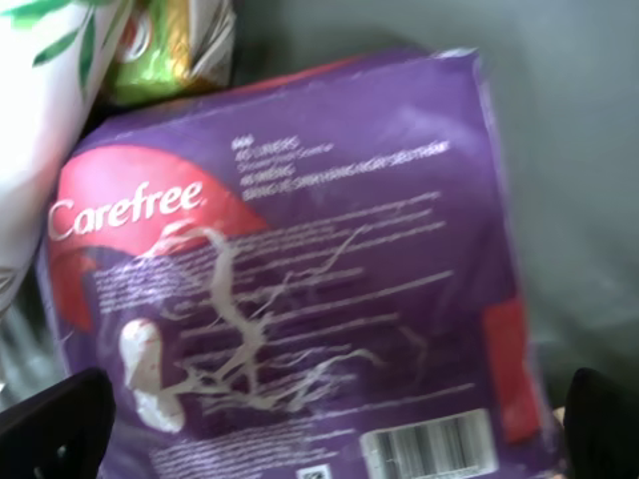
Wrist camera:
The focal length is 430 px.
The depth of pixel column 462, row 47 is 14 centimeters.
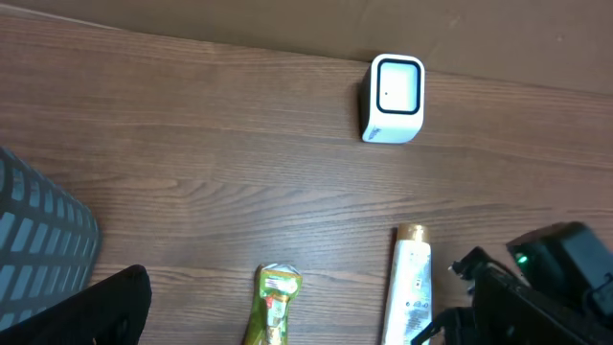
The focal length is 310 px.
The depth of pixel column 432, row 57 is 58 centimeters.
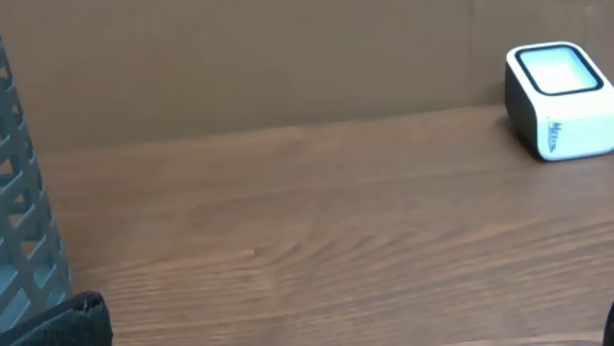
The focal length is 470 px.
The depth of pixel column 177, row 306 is 37 centimeters.
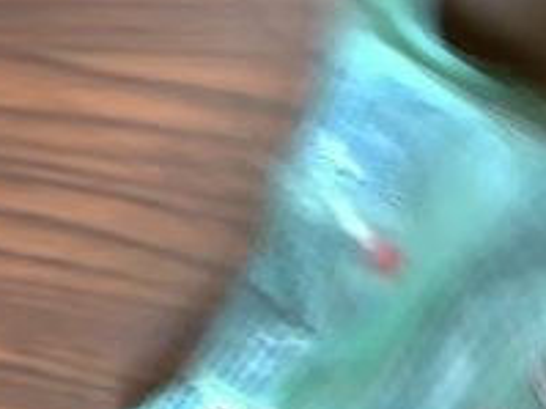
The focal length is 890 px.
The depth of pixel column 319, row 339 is 16 centimeters.
